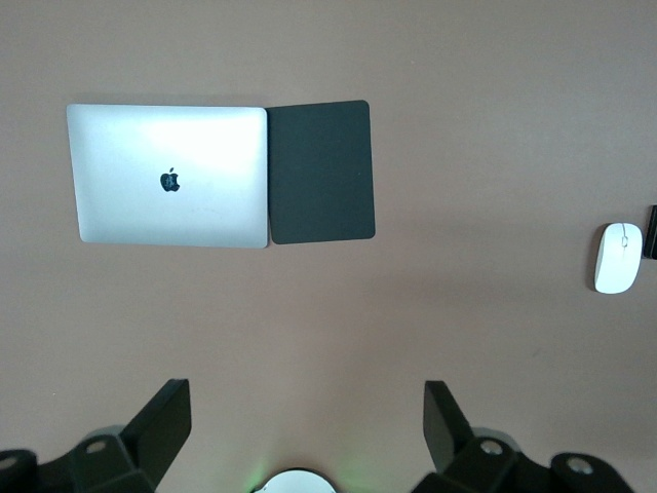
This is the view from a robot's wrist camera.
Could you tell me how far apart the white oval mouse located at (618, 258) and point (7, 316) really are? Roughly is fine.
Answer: ~999 mm
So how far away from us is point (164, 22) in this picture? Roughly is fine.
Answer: ~571 mm
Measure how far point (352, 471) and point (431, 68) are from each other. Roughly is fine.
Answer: ~692 mm
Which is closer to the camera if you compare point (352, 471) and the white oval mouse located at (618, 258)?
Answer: the white oval mouse located at (618, 258)
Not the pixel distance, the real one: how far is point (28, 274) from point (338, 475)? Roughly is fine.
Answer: ~639 mm
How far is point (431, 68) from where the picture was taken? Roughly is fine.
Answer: ~575 mm
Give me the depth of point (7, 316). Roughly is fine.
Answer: ~673 mm
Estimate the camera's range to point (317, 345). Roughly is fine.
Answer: ~670 mm
